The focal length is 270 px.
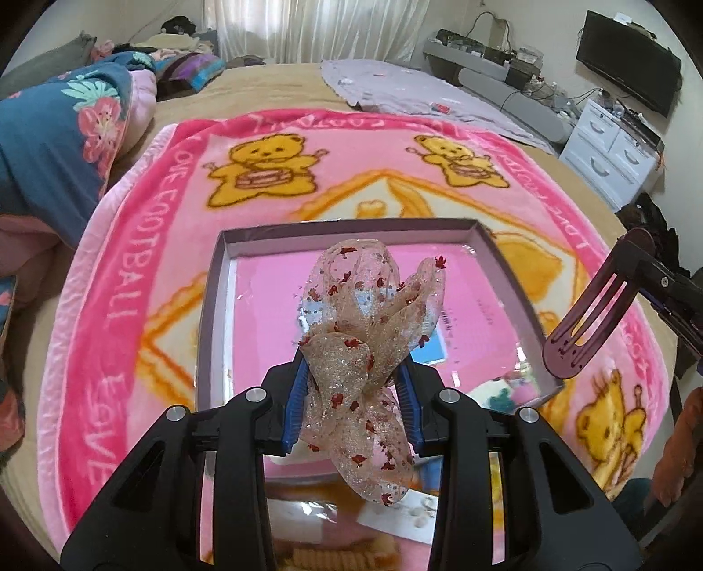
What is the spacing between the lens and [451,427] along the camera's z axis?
62 millimetres

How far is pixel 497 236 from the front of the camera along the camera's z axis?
353mm

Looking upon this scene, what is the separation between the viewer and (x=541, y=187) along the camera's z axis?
1.594 feet

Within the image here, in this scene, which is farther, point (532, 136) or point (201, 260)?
point (532, 136)

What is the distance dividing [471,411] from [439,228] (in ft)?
0.898

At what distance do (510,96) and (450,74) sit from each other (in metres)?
0.907

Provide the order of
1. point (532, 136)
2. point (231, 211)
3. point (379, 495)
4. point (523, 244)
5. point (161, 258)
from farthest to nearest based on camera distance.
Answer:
1. point (532, 136)
2. point (523, 244)
3. point (231, 211)
4. point (161, 258)
5. point (379, 495)

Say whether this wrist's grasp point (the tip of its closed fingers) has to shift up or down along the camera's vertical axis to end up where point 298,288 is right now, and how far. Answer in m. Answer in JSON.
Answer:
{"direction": "up", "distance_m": 0.026}

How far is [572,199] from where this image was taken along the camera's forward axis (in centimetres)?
50.0

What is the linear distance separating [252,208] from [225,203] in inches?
1.80

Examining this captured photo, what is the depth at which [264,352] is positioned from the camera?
0.218m

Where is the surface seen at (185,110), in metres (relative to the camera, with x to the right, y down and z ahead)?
(-0.530, -0.544, 0.619)

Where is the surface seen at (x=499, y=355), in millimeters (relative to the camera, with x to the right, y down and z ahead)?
(150, 76, 236)

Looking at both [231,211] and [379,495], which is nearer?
[379,495]

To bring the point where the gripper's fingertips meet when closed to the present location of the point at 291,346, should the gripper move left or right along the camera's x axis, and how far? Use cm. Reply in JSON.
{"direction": "left", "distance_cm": 5.0}

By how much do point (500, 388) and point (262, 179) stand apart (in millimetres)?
403

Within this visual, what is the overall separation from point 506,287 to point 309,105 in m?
0.661

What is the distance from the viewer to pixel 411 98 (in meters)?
0.699

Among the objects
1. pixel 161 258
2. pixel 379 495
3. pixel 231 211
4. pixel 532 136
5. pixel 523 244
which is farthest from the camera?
pixel 532 136

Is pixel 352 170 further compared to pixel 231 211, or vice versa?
pixel 352 170

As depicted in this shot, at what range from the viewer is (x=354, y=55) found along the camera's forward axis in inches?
75.29

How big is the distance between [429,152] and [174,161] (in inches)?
19.30

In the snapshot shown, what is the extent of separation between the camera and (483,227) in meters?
0.301

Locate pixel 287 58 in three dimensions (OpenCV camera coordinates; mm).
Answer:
(-561, -1970, 1765)

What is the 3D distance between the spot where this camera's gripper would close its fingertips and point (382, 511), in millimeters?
133

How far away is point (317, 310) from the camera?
116mm

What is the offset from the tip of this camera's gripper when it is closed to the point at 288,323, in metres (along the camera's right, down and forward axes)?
(-0.056, 0.005, 0.107)
